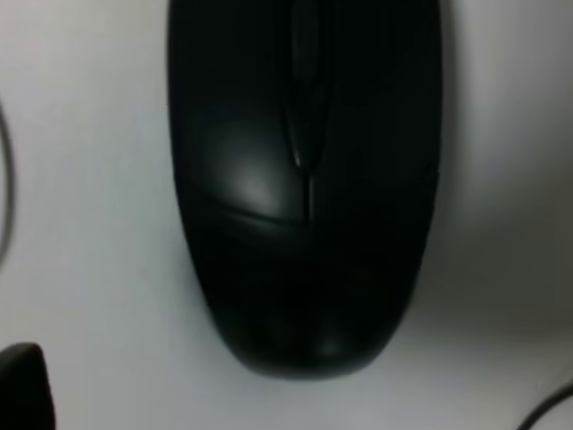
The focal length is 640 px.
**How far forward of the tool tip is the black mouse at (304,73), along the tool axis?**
approximately 3.0 cm

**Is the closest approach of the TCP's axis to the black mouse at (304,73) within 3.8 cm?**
no

